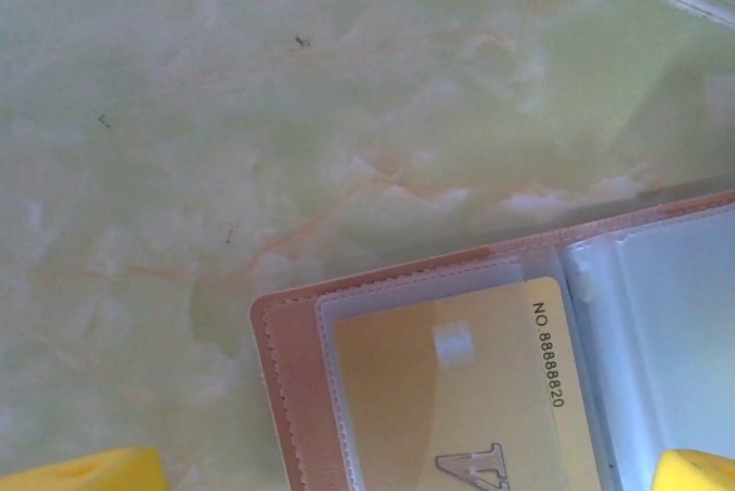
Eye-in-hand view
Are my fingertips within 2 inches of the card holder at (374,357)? Yes.
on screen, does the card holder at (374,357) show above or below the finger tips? Above.
